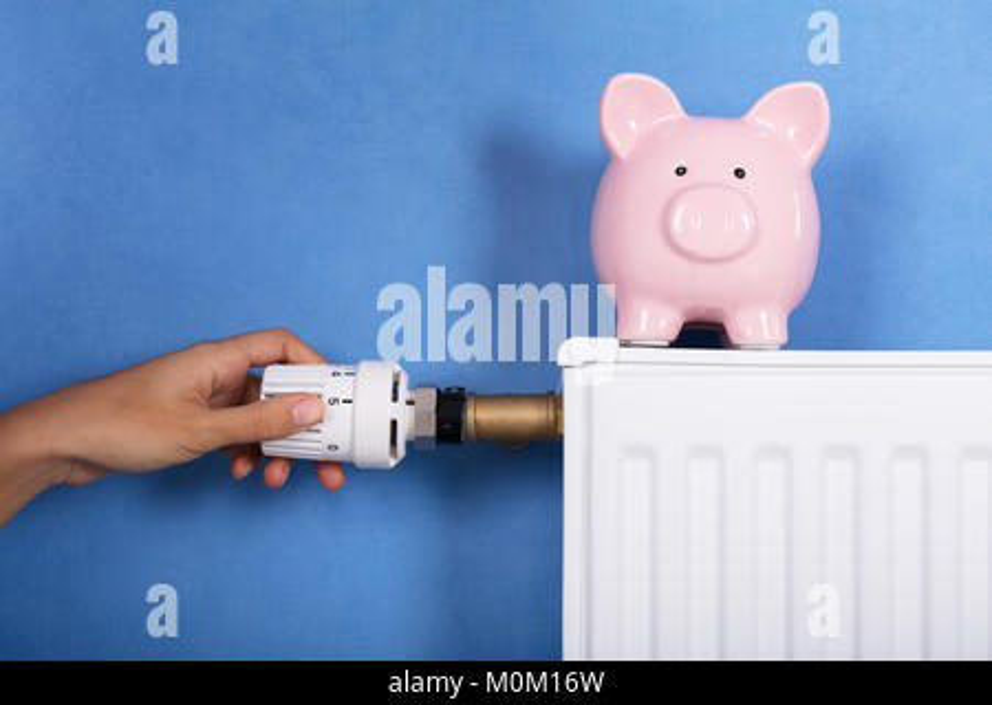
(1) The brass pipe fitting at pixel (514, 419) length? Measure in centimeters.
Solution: 4.8 centimeters
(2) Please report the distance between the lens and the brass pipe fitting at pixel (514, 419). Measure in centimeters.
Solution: 63.7 centimeters
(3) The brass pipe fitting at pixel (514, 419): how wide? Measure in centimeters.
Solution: 2.6 centimeters
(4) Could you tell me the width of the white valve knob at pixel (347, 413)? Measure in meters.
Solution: 0.047 meters
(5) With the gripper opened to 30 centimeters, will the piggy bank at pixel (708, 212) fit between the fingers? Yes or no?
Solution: yes
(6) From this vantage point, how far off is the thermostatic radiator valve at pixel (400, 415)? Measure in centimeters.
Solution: 62.0 centimeters
